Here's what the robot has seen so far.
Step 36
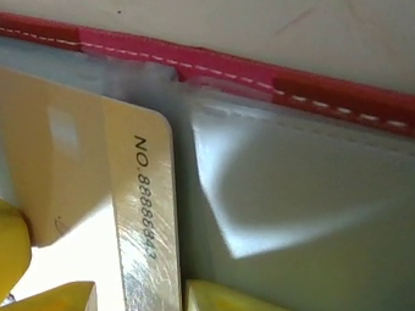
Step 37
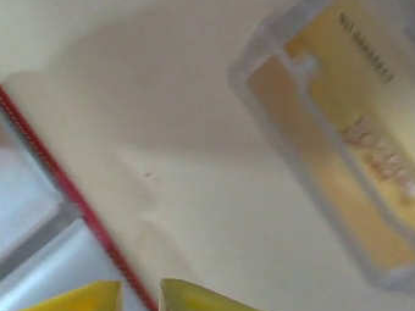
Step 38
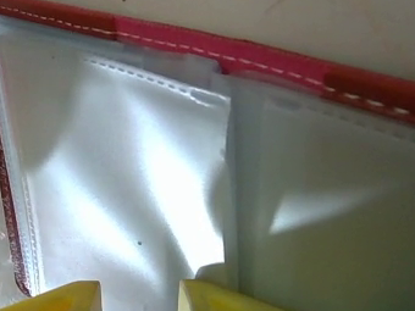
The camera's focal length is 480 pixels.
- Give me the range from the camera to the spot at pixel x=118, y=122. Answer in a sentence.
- The camera is 9.3 centimetres from the spot at pixel x=118, y=122.
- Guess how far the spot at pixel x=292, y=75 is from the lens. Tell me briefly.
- Roughly 6.9 centimetres.
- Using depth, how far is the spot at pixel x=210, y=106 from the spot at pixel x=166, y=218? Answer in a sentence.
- My estimate is 2.8 centimetres.
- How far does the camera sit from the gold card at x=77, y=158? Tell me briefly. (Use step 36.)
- 9.3 centimetres.
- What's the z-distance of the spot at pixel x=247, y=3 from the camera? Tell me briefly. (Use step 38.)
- 7.1 centimetres or so.
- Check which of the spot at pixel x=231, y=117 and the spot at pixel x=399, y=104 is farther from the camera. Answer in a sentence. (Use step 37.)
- That would be the spot at pixel x=231, y=117.
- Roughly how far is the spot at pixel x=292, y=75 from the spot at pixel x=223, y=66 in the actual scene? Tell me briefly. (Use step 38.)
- roughly 1.2 centimetres
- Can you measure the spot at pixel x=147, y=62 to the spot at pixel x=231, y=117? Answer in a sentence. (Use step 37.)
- I get 4.3 centimetres.
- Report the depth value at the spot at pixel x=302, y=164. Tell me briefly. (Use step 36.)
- Around 6.7 centimetres.
